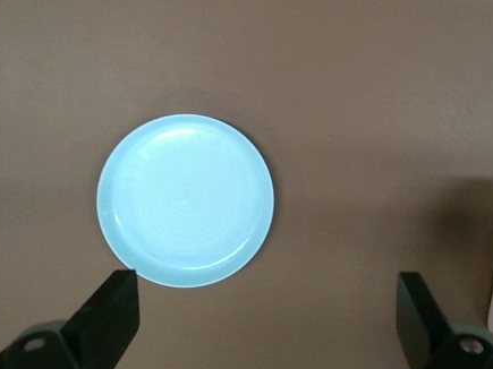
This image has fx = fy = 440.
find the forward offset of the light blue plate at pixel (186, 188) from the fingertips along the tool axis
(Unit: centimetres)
31.4 centimeters.
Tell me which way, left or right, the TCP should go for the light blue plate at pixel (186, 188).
Left.
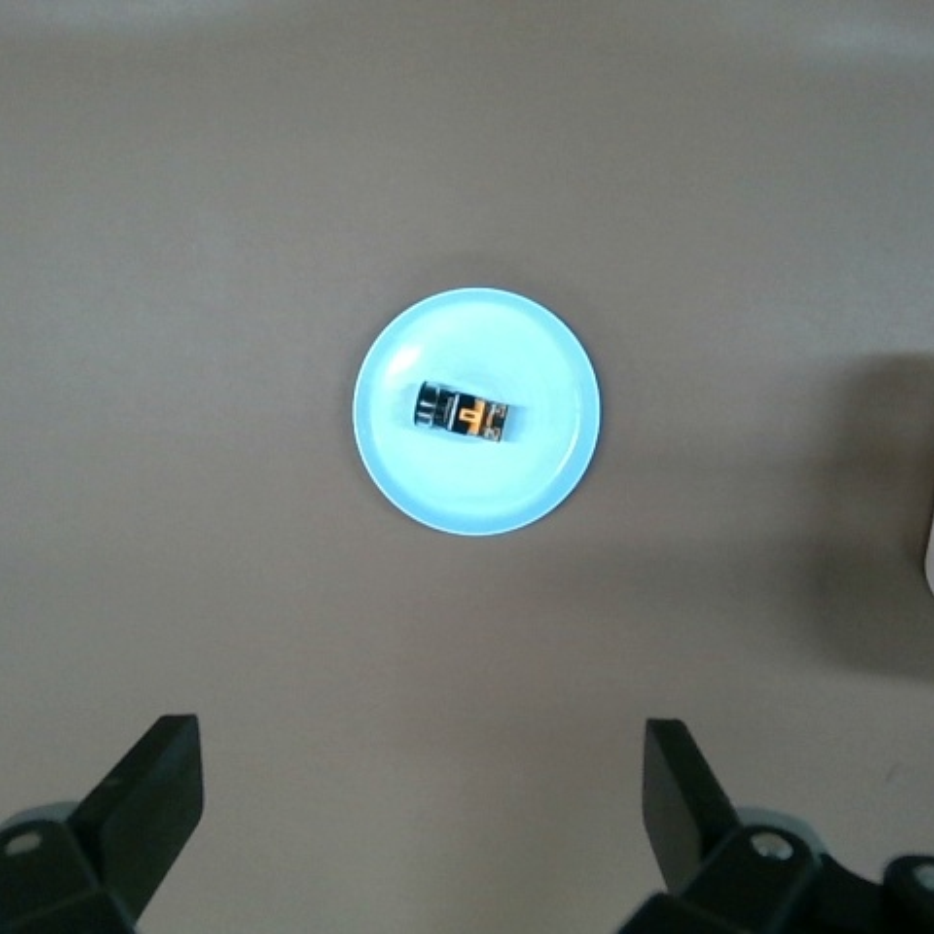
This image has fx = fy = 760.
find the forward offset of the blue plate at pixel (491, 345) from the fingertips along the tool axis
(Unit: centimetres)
42.4 centimeters.
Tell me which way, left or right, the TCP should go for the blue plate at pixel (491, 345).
Right.
